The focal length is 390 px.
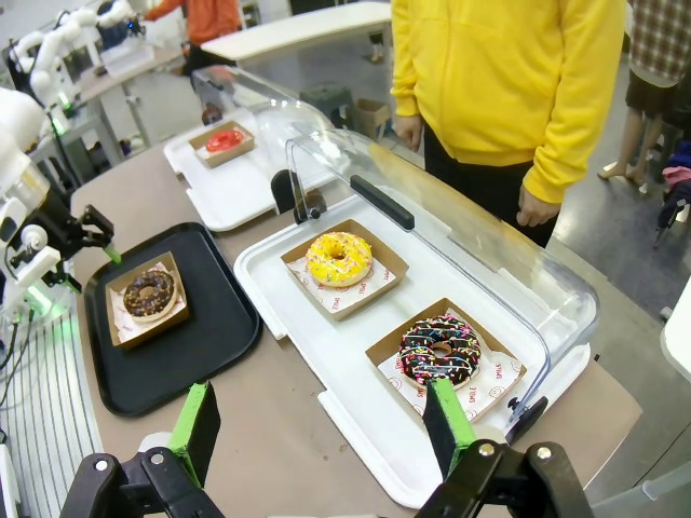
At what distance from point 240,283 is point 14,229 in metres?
0.34

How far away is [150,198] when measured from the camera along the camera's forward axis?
80.4cm

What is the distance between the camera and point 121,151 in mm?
1729

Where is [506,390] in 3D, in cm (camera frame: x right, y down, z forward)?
(18.1, 13.9, 40.0)

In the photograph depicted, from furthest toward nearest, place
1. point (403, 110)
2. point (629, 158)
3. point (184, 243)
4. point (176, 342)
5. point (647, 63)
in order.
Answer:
1. point (629, 158)
2. point (647, 63)
3. point (403, 110)
4. point (184, 243)
5. point (176, 342)

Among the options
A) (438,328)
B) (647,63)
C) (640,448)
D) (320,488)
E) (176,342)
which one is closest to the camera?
(320,488)

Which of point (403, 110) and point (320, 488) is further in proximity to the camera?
point (403, 110)

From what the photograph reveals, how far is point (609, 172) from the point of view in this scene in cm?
170.6

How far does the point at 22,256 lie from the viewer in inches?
14.82

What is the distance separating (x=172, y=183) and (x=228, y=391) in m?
0.57

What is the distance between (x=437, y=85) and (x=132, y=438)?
2.330 feet

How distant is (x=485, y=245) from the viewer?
1.150ft

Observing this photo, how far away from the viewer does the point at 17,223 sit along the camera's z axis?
1.246 ft

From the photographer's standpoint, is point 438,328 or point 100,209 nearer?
point 438,328

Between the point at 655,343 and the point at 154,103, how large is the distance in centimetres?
286.4

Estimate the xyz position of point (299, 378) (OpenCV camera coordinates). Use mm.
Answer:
(-57, 138, 467)

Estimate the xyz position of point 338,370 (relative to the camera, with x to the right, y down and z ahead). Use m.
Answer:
(-0.009, 0.126, 0.462)

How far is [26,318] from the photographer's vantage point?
74.1cm

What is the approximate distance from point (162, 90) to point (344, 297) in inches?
89.06

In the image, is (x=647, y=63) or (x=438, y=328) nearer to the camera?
(x=438, y=328)

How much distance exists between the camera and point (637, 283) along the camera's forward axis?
128.7 cm

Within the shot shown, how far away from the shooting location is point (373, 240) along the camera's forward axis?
1.894ft

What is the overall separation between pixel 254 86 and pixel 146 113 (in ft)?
6.11
